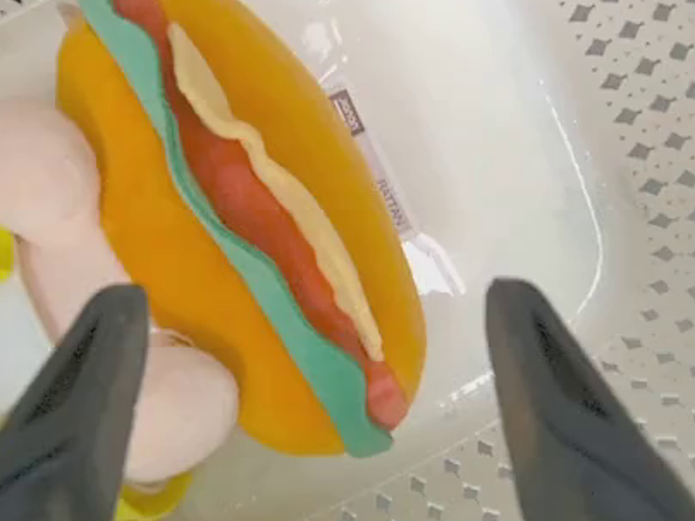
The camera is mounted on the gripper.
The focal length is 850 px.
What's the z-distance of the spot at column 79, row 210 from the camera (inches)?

Roughly 7.9 inches.

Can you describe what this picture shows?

A toy hot dog lies in a pale, glossy container beside a pale pink object with rounded ends and some yellow pieces, with a perforated white surface around it and two dark gripper fingers in the foreground.

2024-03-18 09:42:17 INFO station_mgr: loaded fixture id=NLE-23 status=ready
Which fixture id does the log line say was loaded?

The log line says fixture NLE-23 was loaded.

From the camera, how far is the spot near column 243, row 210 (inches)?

Roughly 7.7 inches.

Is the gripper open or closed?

The gripper is open, with its two dark fingers spread apart.

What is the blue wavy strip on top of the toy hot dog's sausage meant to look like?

The wavy strip on the sausage is pale cream-yellow rather than blue, and it looks like a line of mustard or sauce.

